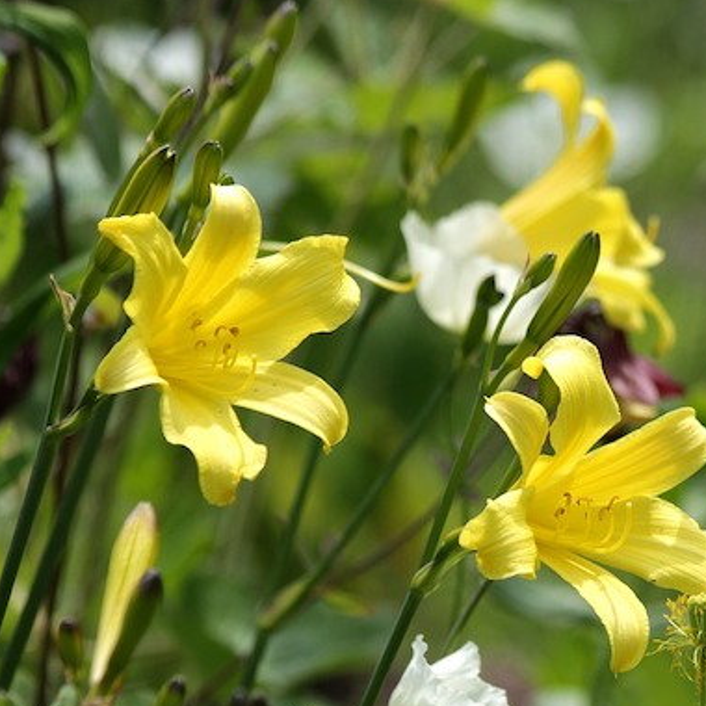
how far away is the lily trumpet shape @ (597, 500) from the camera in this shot approx. 31.5 in
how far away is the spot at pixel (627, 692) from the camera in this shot approx. 48.8 in
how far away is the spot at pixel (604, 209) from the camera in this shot approx. 37.4 in
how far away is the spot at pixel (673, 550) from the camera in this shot approx. 31.2 in
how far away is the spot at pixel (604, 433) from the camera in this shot approx. 31.4 in
